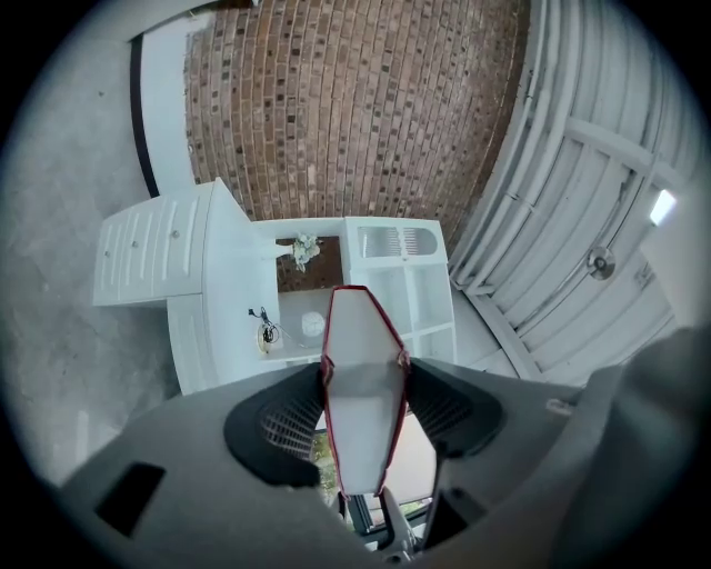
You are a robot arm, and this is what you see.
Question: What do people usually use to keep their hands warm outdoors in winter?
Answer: Gloves or mittens.

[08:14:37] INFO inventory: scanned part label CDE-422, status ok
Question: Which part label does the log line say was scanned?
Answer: The scanned part label was CDE-422.

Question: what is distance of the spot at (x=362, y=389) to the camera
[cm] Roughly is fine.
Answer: approximately 8 centimeters

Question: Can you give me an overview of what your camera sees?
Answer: I see a room turned sideways, with a white desk and shelf unit standing against a brick wall. Some flowers and a bundle of cable are on the furniture, and a white ceiling with pipes runs along the right side. My gripper fills the lower part of the view, with red-edged fingertips in the middle.

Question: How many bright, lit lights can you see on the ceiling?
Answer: One.

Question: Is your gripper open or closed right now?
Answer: It looks closed.

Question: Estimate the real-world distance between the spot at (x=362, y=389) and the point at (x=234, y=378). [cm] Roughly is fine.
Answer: approximately 65 centimeters

